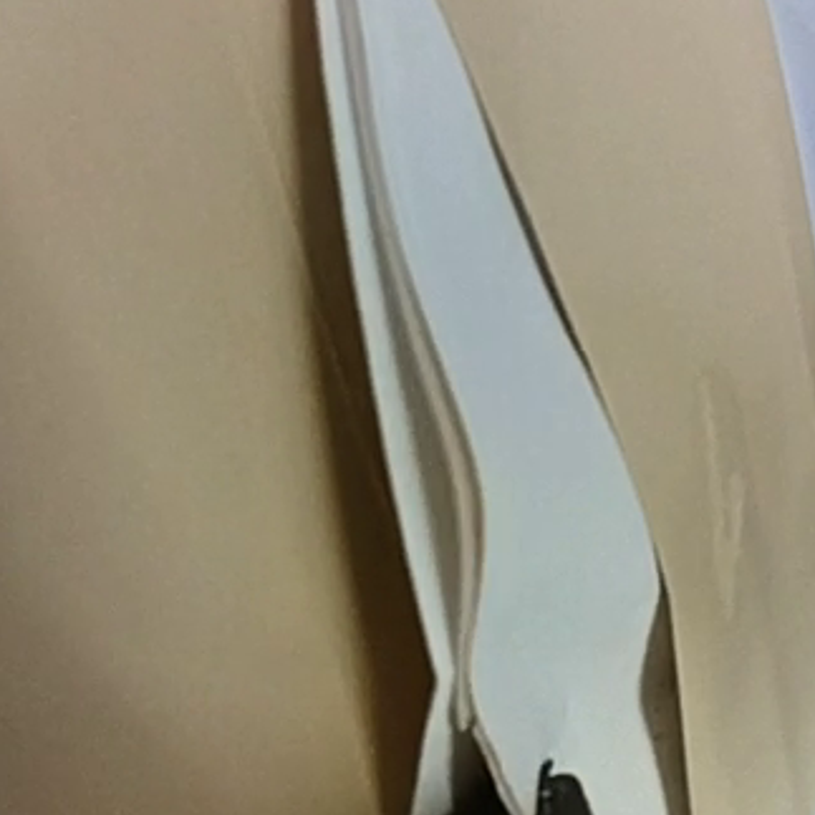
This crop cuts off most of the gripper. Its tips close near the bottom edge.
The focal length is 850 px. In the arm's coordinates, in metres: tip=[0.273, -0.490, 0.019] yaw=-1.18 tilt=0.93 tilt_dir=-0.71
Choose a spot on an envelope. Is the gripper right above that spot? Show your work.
Envelope: at (172, 589)
Where the gripper would land: (501, 796)
Error right in the image: about -0.040 m
Error up in the image: about 0.038 m
Image right, in the arm's axes = (cos(yaw), sin(yaw)) = (cos(-1.18), sin(-1.18)) = (0.381, -0.925)
Image up, in the arm's axes = (-sin(yaw), cos(yaw)) = (0.925, 0.381)
Move = error right * image right + error up * image up = -0.040 * (0.381, -0.925) + 0.038 * (0.925, 0.381) = (0.020, 0.051) m
Target = tip + move = (0.273, -0.490) + (0.020, 0.051) = (0.293, -0.439) m
Length of the move = sqrt(0.020^2 + 0.051^2) = 0.055 m
Lined up (within 0.02 m)? 0.055 >= 0.02, so no
